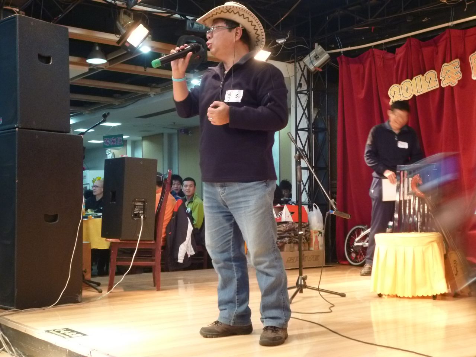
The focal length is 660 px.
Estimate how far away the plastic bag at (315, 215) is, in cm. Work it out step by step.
Edge pixels: (314, 203), (316, 230)
True size ≈ 31.7 cm
Size in the image = sqrt((316 - 314)^2 + (230 - 203)^2) = 27 px
Depth = focal length * true size / size in the image = 660 * 31.7 / 27 = 774.9 cm
